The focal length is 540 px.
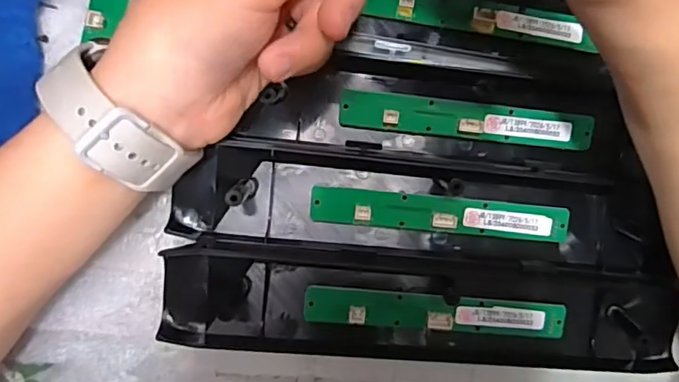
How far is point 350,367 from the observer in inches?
11.44

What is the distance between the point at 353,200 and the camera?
0.283m

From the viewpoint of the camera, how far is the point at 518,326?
0.282 m

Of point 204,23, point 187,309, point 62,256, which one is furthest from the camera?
point 187,309

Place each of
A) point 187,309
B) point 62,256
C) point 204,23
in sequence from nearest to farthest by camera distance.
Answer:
point 204,23, point 62,256, point 187,309

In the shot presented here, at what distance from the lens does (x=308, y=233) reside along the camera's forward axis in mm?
290

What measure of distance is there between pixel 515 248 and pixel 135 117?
0.201m

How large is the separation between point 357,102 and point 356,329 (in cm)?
11.8

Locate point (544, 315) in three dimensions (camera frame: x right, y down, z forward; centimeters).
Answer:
(11.1, 6.7, 28.1)

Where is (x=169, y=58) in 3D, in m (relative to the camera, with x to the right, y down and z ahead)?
(-0.057, -0.045, 0.197)

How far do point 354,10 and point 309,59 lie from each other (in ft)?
0.086

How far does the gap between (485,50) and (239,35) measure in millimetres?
153

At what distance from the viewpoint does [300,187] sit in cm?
29.2

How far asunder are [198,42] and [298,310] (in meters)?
0.147

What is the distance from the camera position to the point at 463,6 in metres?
0.292

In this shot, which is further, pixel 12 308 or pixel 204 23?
pixel 12 308

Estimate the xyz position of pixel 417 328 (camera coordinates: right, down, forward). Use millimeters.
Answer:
(42, 72, 281)

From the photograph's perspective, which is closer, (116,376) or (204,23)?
(204,23)

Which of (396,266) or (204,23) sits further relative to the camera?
(396,266)

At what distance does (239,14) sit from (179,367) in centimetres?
18.4

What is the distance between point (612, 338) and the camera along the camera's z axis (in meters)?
0.288

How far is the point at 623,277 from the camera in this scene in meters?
0.287

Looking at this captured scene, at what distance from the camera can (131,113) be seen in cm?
20.2
